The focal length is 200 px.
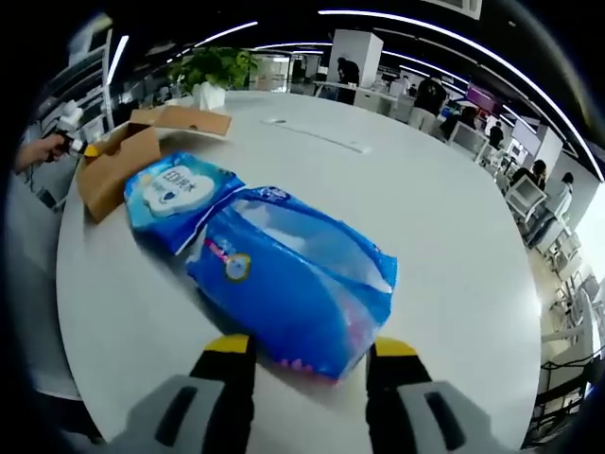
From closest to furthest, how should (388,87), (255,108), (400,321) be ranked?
(400,321), (255,108), (388,87)

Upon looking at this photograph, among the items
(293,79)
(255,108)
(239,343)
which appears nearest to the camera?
(239,343)

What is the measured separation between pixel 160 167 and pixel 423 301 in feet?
1.149

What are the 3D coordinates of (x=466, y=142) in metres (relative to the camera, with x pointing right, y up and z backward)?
(1.785, 1.171, -1.545)

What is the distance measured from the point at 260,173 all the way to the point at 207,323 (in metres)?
0.214

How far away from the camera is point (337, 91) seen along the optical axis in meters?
3.157

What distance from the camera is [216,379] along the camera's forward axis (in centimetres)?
6.1

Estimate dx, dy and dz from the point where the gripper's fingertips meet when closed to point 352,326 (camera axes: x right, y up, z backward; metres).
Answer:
(0.009, 0.015, 0.037)

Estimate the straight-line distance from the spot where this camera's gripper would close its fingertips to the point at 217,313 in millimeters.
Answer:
83

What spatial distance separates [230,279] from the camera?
111mm

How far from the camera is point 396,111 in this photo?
2275 mm

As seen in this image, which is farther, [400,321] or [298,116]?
[298,116]

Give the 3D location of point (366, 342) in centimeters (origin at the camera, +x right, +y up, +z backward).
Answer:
(2.7, -4.9, -8.8)

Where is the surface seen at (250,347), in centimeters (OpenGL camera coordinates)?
(-3.1, -5.3, -9.0)

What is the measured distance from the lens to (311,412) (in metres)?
0.096

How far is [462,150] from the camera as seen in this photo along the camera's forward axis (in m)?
1.652

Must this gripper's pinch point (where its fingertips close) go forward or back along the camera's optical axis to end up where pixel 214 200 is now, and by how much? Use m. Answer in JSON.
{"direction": "forward", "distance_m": 0.033}

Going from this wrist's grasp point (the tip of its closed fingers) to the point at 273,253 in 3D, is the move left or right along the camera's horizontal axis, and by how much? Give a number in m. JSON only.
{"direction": "left", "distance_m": 0.032}

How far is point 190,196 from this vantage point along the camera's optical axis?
16.7 cm

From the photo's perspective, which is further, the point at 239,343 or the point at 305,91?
the point at 305,91

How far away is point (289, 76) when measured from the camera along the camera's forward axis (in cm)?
420.8

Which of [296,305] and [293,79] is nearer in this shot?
[296,305]

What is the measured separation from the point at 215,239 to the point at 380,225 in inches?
6.94

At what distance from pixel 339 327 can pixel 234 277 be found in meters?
0.065

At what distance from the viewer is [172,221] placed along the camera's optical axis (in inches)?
5.56

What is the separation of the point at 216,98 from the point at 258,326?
88.5 centimetres

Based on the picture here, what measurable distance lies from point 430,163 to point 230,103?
0.841 metres
